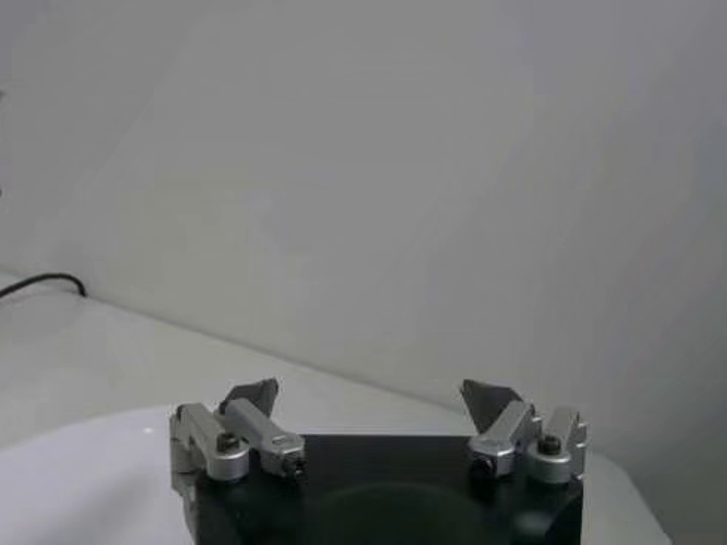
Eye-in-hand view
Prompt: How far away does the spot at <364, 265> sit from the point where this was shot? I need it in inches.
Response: About 20.1 in.

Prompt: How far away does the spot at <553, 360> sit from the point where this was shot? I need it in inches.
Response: About 19.4 in.

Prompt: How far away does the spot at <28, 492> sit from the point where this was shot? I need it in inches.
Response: About 10.1 in.

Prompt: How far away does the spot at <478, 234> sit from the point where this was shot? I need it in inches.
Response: About 19.0 in.

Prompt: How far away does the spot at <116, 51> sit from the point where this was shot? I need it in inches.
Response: About 21.3 in.

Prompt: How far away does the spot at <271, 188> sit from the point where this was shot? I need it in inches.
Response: About 20.5 in.

